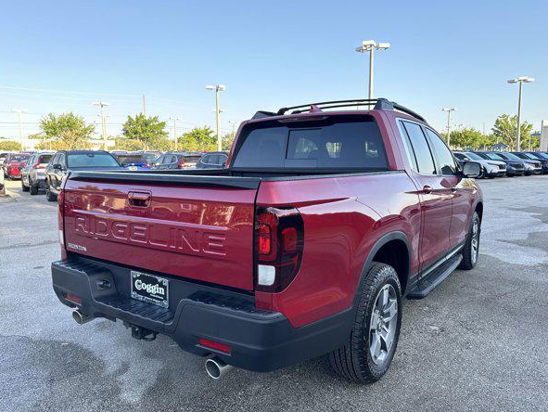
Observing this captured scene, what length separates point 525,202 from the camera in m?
14.3

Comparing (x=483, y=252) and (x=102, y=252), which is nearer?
(x=102, y=252)

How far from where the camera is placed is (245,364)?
225 centimetres

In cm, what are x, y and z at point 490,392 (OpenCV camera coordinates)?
(144, 124, 292)

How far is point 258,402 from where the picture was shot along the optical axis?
280cm

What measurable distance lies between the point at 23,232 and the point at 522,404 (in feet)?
29.9

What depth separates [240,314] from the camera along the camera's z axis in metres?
2.22

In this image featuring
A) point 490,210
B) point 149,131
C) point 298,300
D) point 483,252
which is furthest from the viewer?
point 149,131

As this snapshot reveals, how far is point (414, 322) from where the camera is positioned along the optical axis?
4161mm

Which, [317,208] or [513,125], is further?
[513,125]

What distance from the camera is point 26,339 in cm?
376

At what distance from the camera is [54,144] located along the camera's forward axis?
2212 inches

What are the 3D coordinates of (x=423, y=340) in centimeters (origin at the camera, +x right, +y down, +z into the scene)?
(128, 115, 376)

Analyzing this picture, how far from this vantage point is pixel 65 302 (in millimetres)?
3186

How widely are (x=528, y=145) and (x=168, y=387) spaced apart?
276 feet

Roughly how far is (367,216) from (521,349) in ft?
6.47

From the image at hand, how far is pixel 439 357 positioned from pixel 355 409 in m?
1.06

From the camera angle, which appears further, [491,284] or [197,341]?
[491,284]

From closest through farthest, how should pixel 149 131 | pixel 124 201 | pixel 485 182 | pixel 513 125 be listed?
pixel 124 201 < pixel 485 182 < pixel 149 131 < pixel 513 125

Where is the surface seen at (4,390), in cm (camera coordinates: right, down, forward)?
(-181, 124, 295)

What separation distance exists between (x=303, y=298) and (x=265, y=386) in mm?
1023

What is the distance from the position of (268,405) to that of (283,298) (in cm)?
95

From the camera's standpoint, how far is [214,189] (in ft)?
7.77
